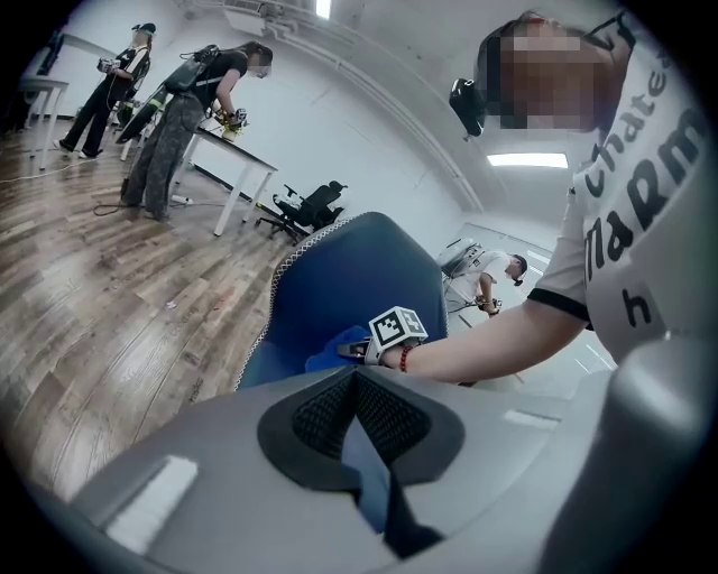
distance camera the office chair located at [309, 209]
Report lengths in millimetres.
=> 2109 millimetres, roughly.
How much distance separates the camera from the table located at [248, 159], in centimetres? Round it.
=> Its depth is about 101 centimetres.
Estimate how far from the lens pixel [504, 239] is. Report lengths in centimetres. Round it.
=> Somewhere near 243 centimetres.
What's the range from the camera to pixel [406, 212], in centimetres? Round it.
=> Approximately 328 centimetres.
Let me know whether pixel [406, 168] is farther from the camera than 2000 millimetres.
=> Yes.
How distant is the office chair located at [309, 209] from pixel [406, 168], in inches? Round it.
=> Roughly 88 inches in a straight line.
